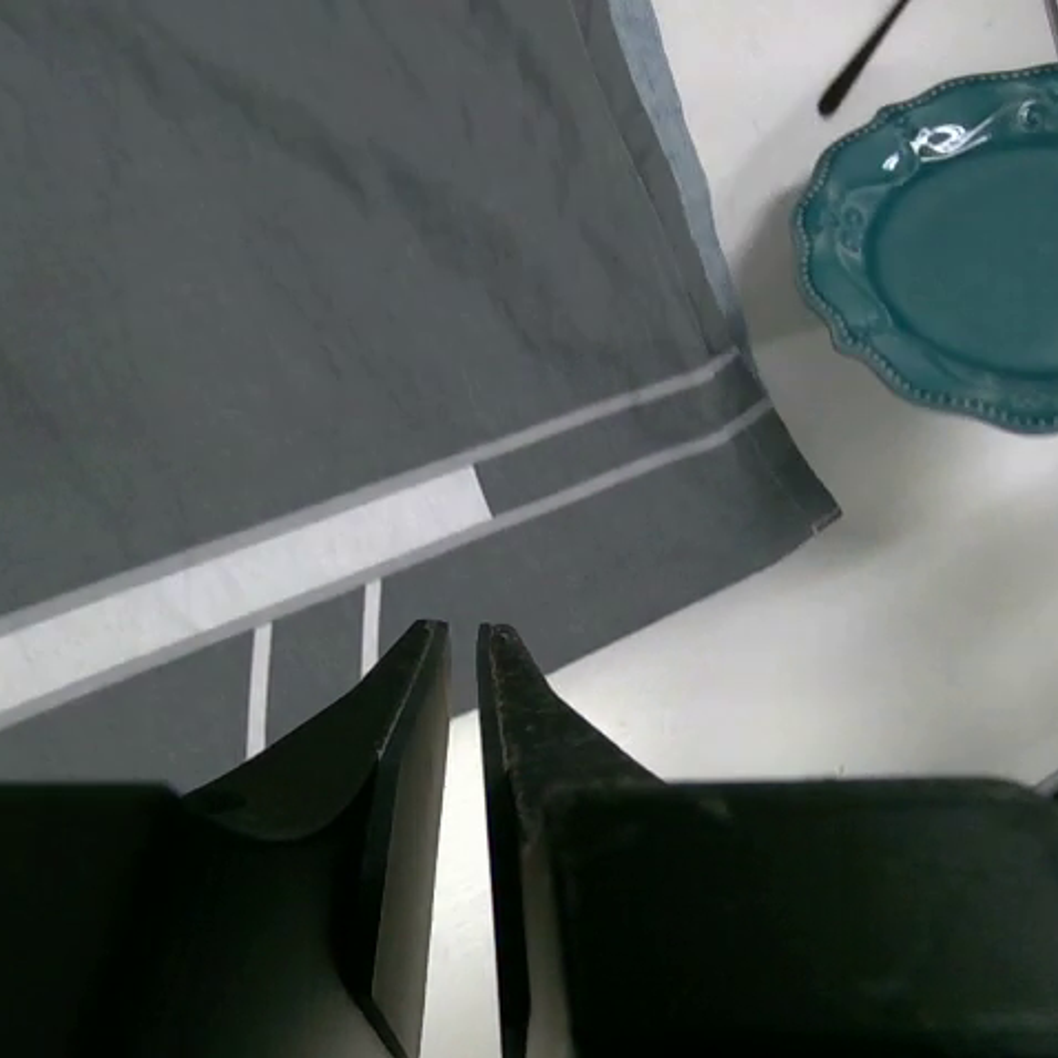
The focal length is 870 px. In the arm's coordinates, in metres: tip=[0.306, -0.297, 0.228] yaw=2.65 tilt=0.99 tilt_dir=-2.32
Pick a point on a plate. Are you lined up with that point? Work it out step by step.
Plate: pixel (1017, 244)
Where the gripper would land if lowered straight down: (288, 613)
Offset right in the picture ~ 0.301 m
Offset up in the picture ~ 0.158 m
Picture right, in the arm's axes = (cos(yaw), sin(yaw)) = (cos(2.65), sin(2.65)) = (-0.882, 0.472)
Picture up, in the arm's axes = (-sin(yaw), cos(yaw)) = (-0.472, -0.882)
Move = offset right * picture right + offset up * picture up = 0.301 * (-0.882, 0.472) + 0.158 * (-0.472, -0.882) = (-0.340, 0.003) m
Goal = tip + move = (0.306, -0.297) + (-0.340, 0.003) = (-0.034, -0.294) m
Length of the move = sqrt((-0.340)**2 + 0.003**2) = 0.340 m
Lined up (within 0.02 m)? 0.340 >= 0.02, so no
